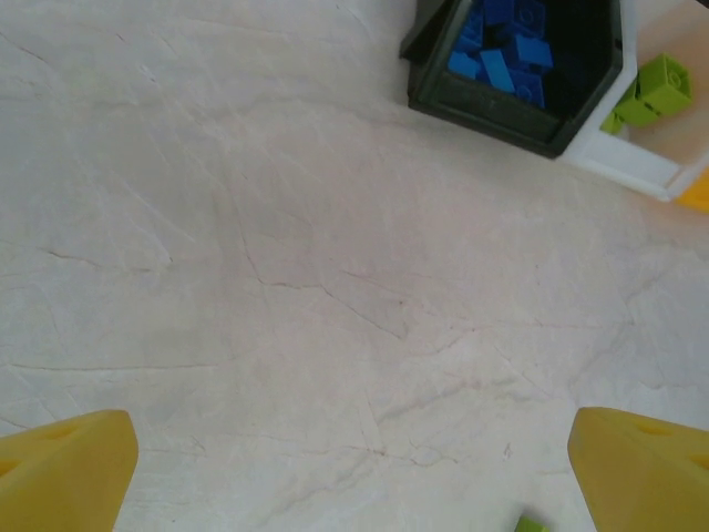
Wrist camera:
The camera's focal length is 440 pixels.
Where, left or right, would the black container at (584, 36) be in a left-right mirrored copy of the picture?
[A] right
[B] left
[B] left
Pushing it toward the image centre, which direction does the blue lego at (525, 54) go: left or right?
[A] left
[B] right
[A] left
